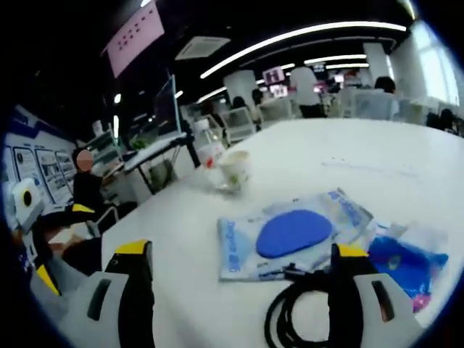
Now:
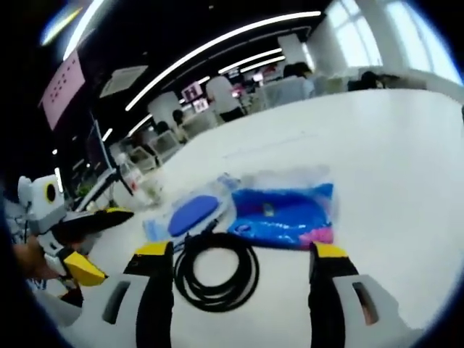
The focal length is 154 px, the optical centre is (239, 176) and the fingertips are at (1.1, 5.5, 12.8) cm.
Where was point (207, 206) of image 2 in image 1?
[318, 231]
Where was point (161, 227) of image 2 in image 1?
[244, 235]
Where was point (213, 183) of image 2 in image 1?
[326, 198]
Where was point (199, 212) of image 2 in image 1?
[306, 236]
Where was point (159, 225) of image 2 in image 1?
[242, 233]
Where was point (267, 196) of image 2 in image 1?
[402, 250]
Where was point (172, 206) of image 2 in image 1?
[264, 212]
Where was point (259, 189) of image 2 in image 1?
[400, 241]
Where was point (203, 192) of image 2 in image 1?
[312, 207]
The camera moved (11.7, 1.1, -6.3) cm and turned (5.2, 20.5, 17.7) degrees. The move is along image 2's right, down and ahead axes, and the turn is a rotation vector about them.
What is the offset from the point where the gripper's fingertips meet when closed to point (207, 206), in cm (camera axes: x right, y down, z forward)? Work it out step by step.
Same point in image 1: (318, 231)
Lens distortion: too large to triangulate
Depth by eye ~ 26.8 cm
Right of the camera ~ -5.6 cm
Down from the camera ~ 5.4 cm
From the fingertips = (right, down, depth) - fingertips = (-5.6, 5.4, 26.8) - (1.1, 5.5, 12.8) = (-6.7, -0.1, 14.0) cm
Between the fingers? no
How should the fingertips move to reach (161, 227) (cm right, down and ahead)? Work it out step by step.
Same point in image 1: (244, 235)
Lens distortion: too large to triangulate
Depth by eye ~ 26.5 cm
Right of the camera ~ -15.4 cm
Down from the camera ~ 10.0 cm
From the fingertips = (right, down, depth) - fingertips = (-15.4, 10.0, 26.5) - (1.1, 5.5, 12.8) = (-16.5, 4.5, 13.7) cm
Between the fingers? no
